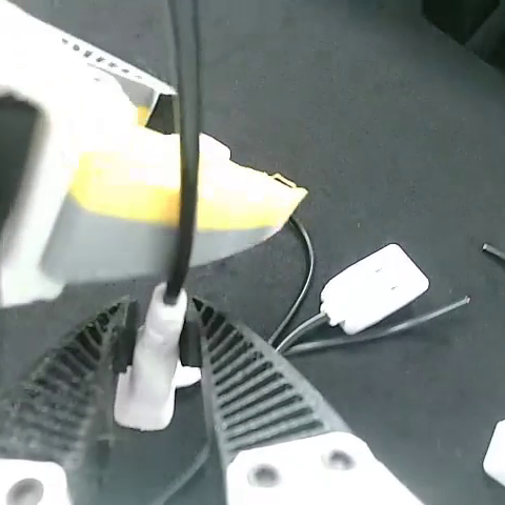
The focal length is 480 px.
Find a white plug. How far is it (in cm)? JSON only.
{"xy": [384, 281], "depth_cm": 24.9}
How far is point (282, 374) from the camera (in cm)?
9.9
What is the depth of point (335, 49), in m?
0.37
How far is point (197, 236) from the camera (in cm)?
8.3
